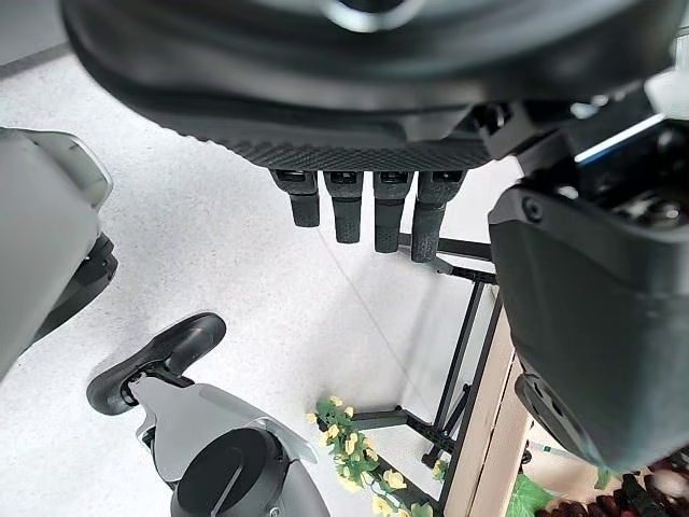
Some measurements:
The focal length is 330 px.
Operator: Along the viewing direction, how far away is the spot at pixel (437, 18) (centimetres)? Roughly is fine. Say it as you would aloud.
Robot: four centimetres
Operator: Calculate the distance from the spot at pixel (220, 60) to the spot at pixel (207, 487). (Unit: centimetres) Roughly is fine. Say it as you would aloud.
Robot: thirty centimetres
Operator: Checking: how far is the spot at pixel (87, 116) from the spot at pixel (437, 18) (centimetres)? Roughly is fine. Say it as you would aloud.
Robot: fifty-seven centimetres
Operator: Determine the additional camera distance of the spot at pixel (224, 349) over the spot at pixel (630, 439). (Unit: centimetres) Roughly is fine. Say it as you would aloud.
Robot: fifty-two centimetres
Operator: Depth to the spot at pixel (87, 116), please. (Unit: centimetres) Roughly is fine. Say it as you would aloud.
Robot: forty-three centimetres
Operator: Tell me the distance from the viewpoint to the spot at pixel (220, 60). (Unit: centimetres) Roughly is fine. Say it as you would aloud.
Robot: four centimetres
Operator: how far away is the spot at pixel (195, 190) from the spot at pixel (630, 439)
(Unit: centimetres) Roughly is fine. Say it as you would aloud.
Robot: fifty-eight centimetres
